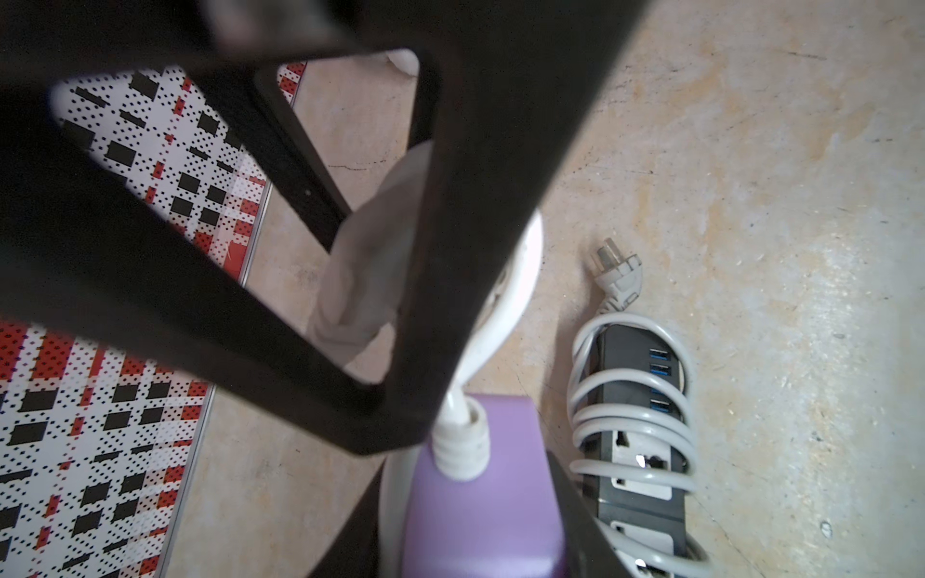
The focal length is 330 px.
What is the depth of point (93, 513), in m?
0.39
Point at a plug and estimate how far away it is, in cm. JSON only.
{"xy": [618, 278], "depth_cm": 23.9}
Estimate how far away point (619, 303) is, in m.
0.24
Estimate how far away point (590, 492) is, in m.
0.19
